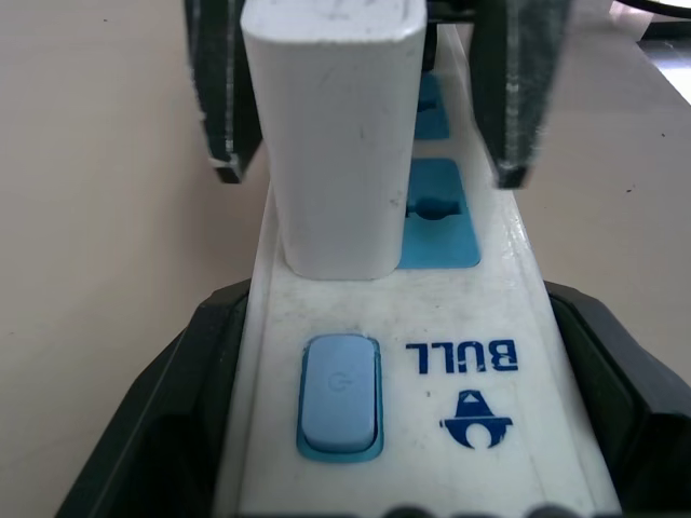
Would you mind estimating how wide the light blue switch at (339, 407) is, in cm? 1.2 centimetres
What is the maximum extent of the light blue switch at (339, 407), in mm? 19 millimetres
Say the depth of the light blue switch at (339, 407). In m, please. 0.067 metres
